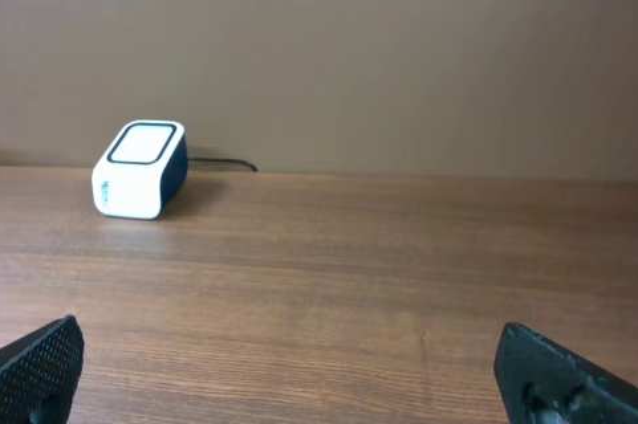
Operator: Width of the scanner greater than 4 cm? (Y/N)
Robot: Y
Operator: So how far away from us is the scanner in this picture?
Robot: 50.5 cm
